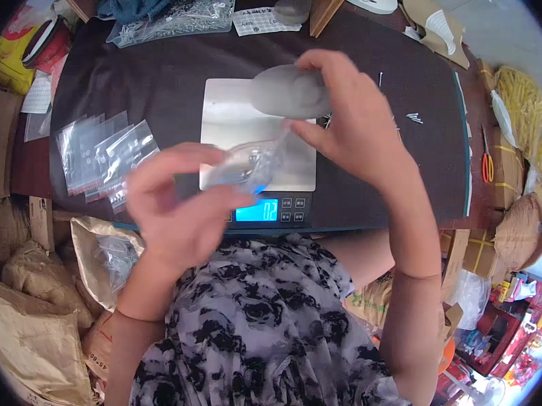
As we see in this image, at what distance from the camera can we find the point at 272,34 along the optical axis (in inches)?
10.93

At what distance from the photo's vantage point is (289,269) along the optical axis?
337mm

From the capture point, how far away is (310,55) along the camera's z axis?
14.0 cm

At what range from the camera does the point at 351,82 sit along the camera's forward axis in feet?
0.425

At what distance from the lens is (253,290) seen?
0.293 m

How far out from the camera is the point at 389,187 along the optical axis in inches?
6.36

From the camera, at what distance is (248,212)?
0.302 m

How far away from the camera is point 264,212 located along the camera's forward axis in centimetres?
30.4

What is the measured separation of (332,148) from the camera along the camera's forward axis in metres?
0.168
